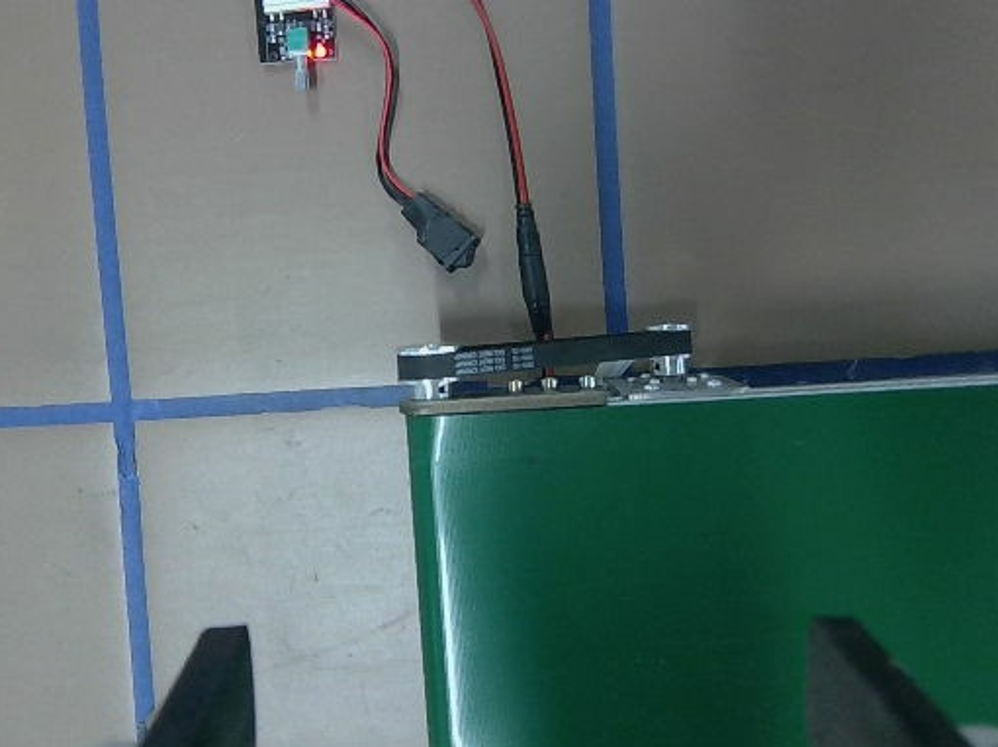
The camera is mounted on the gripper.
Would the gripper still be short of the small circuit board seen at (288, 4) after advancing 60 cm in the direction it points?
No
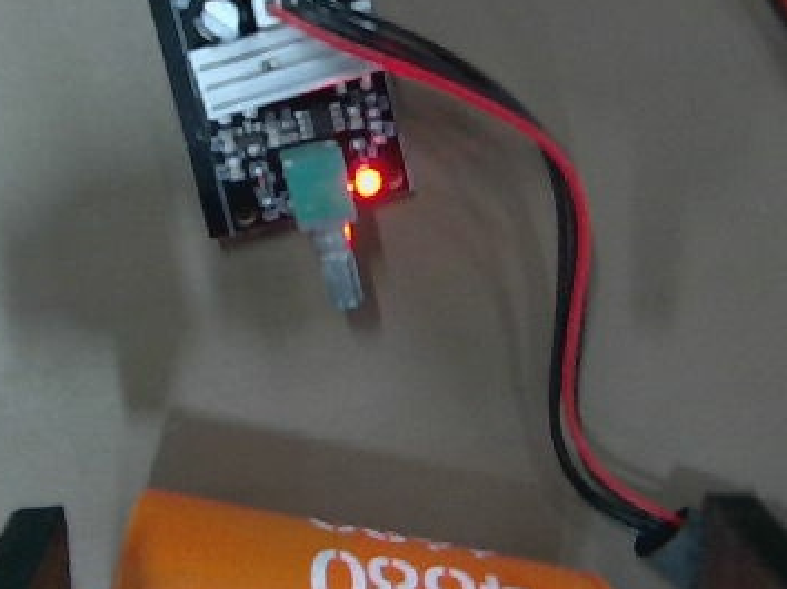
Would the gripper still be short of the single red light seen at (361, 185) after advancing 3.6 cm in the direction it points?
No
